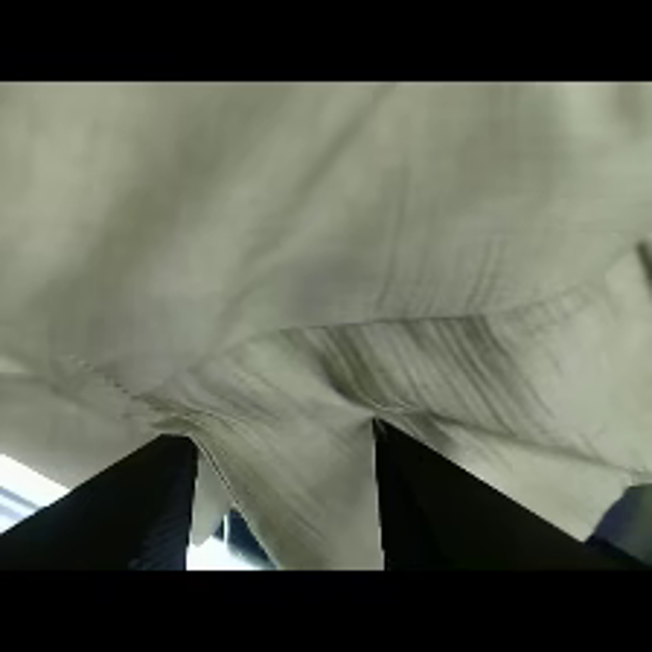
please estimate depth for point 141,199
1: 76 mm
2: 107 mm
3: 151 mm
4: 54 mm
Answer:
3
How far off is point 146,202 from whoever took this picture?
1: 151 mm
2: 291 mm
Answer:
1
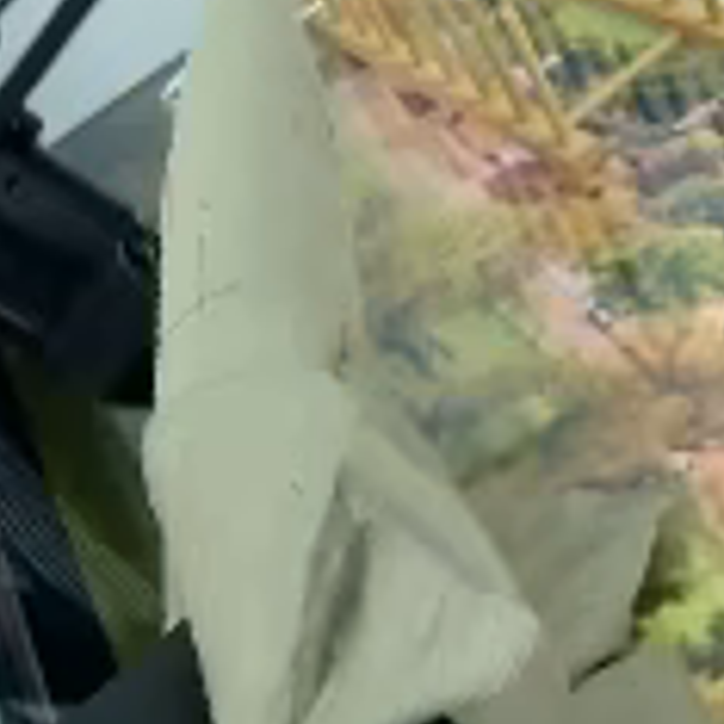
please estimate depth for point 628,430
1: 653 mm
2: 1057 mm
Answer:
1
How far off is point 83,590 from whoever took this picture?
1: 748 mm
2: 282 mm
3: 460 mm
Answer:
1
